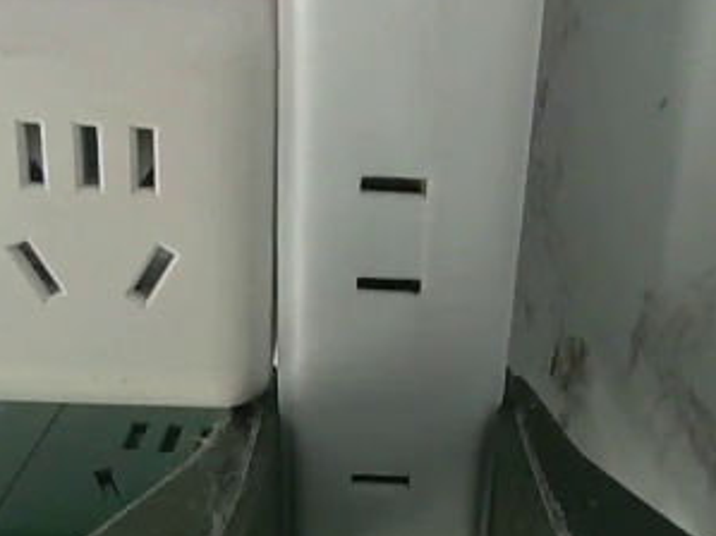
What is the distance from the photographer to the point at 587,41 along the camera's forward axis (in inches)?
5.61

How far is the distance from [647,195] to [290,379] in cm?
5.8

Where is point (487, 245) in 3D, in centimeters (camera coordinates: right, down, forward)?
(1.6, -0.3, 11.3)

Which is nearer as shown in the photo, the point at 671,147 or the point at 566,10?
the point at 671,147

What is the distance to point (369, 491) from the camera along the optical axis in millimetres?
125

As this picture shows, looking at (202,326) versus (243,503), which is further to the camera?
(202,326)

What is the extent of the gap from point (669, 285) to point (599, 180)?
0.02m

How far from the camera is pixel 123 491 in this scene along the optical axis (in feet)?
0.51

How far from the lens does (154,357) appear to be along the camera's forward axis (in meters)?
0.12

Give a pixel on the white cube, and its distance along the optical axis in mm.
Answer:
[34,190], 112 mm

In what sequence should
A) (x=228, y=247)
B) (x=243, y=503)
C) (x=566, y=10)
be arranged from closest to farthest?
1. (x=243, y=503)
2. (x=228, y=247)
3. (x=566, y=10)

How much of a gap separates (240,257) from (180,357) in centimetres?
1.5

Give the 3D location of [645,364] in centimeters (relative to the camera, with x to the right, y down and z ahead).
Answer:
(4.3, 1.5, 13.8)

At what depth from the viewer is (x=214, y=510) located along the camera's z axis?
3.59 inches

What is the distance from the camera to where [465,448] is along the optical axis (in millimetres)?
122

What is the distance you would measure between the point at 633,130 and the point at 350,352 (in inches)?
2.13

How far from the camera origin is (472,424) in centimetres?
12.1

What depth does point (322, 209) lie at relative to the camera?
0.11 meters

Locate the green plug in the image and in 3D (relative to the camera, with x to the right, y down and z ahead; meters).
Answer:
(106, 479), at (-0.042, 0.036, 0.159)
